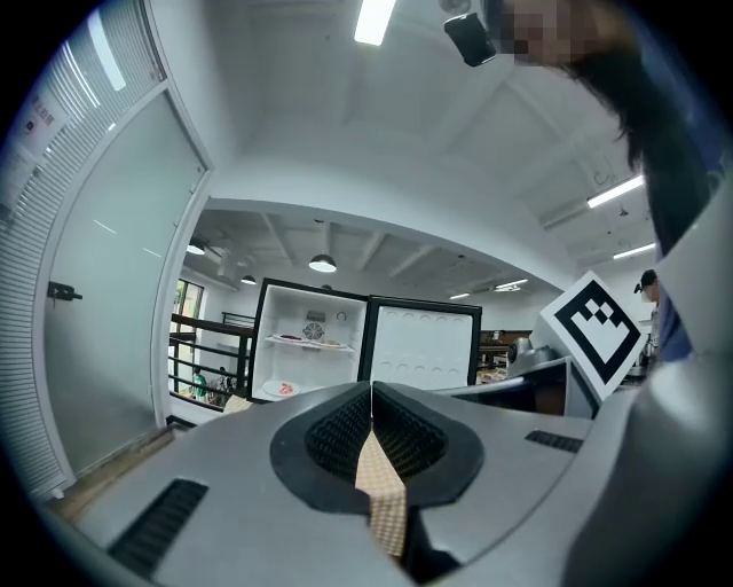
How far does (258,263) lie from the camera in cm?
493.7

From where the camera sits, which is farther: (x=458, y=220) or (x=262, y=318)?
(x=458, y=220)

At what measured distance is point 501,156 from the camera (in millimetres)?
1753

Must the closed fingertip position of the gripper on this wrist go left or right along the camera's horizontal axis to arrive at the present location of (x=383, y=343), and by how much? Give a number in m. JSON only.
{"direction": "right", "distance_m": 0.044}

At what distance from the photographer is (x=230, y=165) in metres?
1.35

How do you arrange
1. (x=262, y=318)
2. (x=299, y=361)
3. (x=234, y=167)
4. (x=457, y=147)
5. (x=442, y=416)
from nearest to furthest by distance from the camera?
(x=442, y=416), (x=262, y=318), (x=299, y=361), (x=234, y=167), (x=457, y=147)

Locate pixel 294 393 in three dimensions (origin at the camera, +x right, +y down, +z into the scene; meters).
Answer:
(-0.283, 0.386, 0.586)

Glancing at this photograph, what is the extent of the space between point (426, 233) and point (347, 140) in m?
1.56

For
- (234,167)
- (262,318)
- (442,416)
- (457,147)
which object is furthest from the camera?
(457,147)

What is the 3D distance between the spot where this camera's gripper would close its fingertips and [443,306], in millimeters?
548

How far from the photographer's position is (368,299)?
0.66 metres

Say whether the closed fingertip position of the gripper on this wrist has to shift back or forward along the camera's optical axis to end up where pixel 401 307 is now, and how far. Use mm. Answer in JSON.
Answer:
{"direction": "forward", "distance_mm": 501}

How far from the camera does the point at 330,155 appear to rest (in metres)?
1.67

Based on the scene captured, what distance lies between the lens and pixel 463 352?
54.1 centimetres

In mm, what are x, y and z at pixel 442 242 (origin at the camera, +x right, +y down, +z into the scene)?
(851, -589, 1852)

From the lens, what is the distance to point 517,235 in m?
2.21

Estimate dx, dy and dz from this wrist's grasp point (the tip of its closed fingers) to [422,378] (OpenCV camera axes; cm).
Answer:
(17.8, 24.1, 44.1)

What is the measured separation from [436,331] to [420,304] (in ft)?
0.37

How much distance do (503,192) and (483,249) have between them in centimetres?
151.2

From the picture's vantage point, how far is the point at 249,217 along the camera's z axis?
3.39m

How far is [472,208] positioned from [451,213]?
1.499 ft

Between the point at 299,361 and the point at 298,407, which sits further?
the point at 299,361

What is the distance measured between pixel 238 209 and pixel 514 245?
3675 mm

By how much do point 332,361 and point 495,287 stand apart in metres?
5.36

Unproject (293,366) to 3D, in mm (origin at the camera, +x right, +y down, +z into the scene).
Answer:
(-348, 339, 740)

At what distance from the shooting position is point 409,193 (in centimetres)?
180.2

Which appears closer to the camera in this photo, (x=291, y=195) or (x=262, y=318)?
(x=262, y=318)
